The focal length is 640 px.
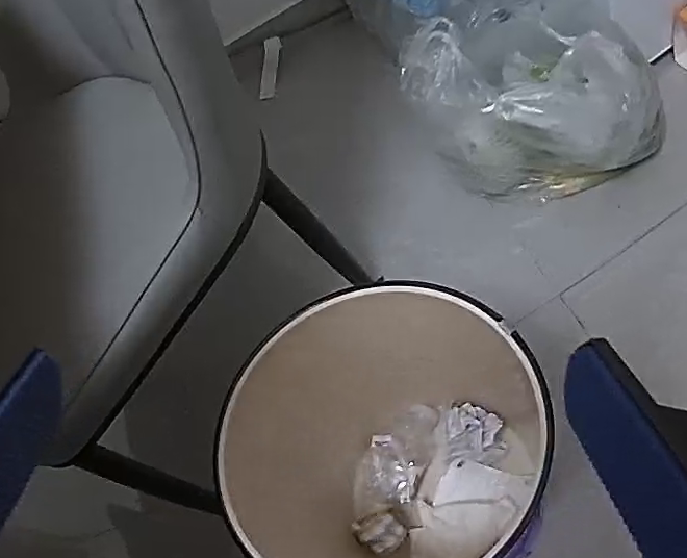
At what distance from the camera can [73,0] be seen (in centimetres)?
63.8

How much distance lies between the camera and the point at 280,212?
74.8cm

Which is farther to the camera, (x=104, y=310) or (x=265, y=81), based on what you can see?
(x=265, y=81)

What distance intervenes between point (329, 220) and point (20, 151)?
51.5 centimetres

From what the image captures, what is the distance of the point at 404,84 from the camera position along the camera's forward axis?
2.973ft

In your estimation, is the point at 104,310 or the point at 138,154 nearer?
the point at 104,310

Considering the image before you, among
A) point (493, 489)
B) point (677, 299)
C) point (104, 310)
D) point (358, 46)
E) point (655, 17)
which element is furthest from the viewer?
point (358, 46)

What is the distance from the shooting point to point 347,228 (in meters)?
1.040

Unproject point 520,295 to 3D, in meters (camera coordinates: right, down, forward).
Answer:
(0.250, 0.028, 0.885)

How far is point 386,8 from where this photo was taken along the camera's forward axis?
1.007 m

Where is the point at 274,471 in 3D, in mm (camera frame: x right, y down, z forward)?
(-56, 162, 519)

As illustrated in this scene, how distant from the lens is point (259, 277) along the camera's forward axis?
1052 millimetres

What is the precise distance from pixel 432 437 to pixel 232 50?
960 millimetres

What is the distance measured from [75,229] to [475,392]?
16.89 inches

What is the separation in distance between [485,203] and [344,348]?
519 mm

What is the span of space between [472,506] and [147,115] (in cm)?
53.0

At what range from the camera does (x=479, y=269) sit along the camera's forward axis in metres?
0.926

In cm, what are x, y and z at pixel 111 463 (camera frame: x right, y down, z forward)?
(-23.8, 20.3, 62.7)

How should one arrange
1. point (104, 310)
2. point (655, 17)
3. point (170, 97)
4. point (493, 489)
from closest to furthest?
point (170, 97), point (104, 310), point (493, 489), point (655, 17)

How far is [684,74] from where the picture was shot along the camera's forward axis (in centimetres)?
94.0

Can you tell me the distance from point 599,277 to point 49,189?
0.720 metres

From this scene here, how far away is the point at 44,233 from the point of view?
2.037 ft

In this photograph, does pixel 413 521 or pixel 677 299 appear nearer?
pixel 413 521
